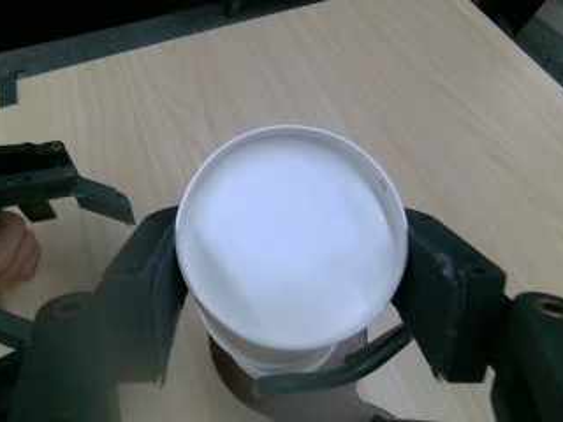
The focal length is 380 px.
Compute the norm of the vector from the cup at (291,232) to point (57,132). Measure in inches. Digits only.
13.8

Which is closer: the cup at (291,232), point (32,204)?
cup at (291,232)

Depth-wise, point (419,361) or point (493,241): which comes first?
point (419,361)

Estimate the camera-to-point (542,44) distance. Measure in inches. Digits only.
50.6

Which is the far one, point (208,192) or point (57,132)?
point (57,132)

